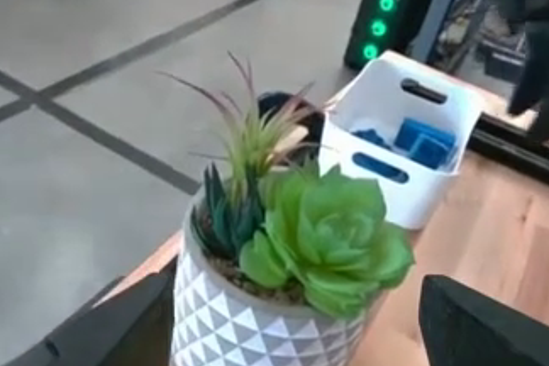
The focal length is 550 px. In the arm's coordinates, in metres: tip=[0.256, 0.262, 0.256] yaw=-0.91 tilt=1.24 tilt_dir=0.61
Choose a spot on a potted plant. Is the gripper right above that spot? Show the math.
Potted plant: at (293, 255)
Where the gripper would land: below the picture
Offset right in the picture ≈ 0.026 m
Offset up in the picture ≈ 0.134 m
Picture right, in the arm's axes = (cos(yaw), sin(yaw)) = (cos(-0.91), sin(-0.91)) = (0.614, -0.790)
Picture up, in the arm's axes = (-sin(yaw), cos(yaw)) = (0.790, 0.614)
Move = offset right * picture right + offset up * picture up = 0.026 * (0.614, -0.790) + 0.134 * (0.790, 0.614) = (0.122, 0.062) m
Goal = tip + move = (0.256, 0.262) + (0.122, 0.062) = (0.378, 0.324) m
Length of the move = sqrt(0.122^2 + 0.062^2) = 0.137 m
Lined up (within 0.02 m)? 0.137 >= 0.02, so no
